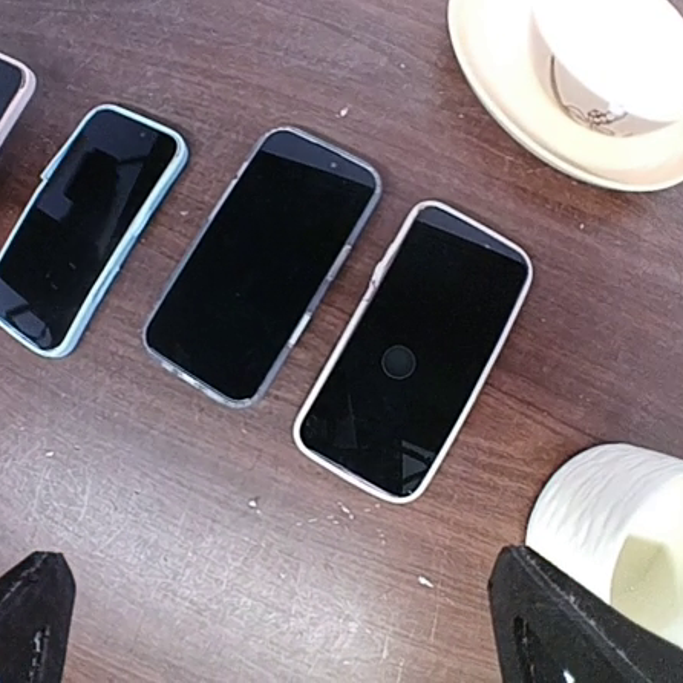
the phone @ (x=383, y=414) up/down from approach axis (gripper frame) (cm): down by 6.2
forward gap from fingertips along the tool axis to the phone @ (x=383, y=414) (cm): 15.0
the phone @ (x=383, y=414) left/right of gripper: right
